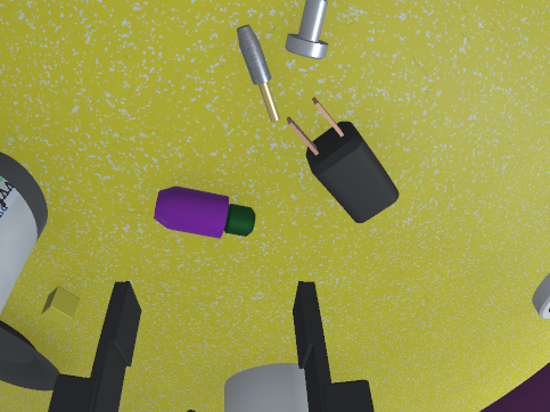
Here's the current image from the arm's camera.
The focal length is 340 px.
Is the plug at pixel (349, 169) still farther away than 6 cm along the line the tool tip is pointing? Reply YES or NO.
NO

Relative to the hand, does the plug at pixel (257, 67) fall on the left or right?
Right

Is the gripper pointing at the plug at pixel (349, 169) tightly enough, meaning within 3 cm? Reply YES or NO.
NO

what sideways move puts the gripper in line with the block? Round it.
Left 11 cm

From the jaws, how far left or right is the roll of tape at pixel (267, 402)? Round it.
Right 3 cm

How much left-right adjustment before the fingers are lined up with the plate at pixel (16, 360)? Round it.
Left 23 cm

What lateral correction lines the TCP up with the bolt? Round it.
Right 3 cm

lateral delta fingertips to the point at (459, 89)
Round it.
Right 11 cm

